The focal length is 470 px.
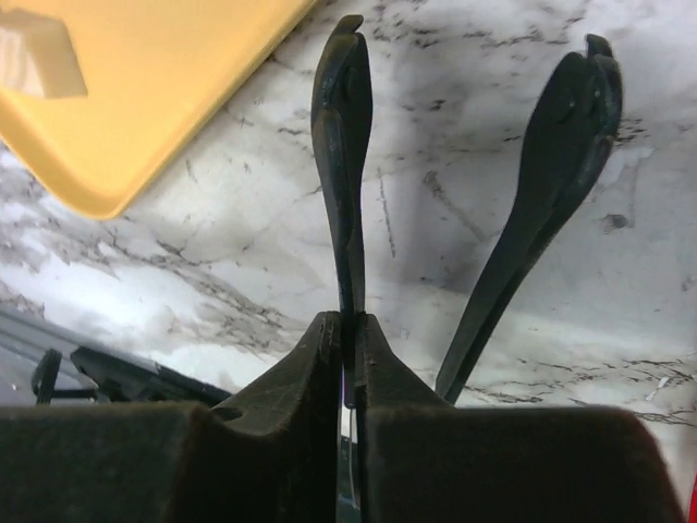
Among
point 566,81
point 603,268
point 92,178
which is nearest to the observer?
point 566,81

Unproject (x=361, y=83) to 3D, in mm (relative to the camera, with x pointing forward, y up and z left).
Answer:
(111, 42, -3)

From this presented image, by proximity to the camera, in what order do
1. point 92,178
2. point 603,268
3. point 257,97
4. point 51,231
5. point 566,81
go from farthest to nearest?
point 51,231, point 92,178, point 257,97, point 603,268, point 566,81

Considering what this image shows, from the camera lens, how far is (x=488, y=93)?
0.380 feet

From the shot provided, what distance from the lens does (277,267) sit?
0.635ft

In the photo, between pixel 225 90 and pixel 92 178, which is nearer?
pixel 225 90

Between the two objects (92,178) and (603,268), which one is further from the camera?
(92,178)

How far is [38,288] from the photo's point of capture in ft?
1.08

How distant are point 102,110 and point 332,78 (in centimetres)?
12.5

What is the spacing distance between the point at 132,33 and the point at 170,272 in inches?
4.47

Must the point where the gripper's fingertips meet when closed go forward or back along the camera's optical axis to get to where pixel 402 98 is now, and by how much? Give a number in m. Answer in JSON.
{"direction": "back", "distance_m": 0.021}

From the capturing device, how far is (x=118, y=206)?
19.7 centimetres

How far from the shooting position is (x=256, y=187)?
174 millimetres

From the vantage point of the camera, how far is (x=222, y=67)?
147mm

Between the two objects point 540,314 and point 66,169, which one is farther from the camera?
point 66,169

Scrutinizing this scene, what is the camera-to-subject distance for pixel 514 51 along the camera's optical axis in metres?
0.11

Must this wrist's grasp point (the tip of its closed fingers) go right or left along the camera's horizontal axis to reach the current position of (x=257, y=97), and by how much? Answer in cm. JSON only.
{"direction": "left", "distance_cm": 3.0}

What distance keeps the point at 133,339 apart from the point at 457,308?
0.23m

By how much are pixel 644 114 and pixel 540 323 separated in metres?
0.07

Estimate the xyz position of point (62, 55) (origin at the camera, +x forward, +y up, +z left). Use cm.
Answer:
(17.3, 7.4, 10.2)

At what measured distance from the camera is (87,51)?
17.2 cm

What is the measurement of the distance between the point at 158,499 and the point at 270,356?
0.21m

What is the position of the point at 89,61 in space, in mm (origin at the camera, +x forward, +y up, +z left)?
(174, 73, 94)

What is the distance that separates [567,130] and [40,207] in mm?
267

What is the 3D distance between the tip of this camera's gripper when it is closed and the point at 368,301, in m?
0.03

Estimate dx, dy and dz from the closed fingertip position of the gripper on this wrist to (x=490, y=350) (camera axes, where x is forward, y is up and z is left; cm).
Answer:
(1.5, -1.1, -4.9)

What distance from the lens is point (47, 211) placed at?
260 mm
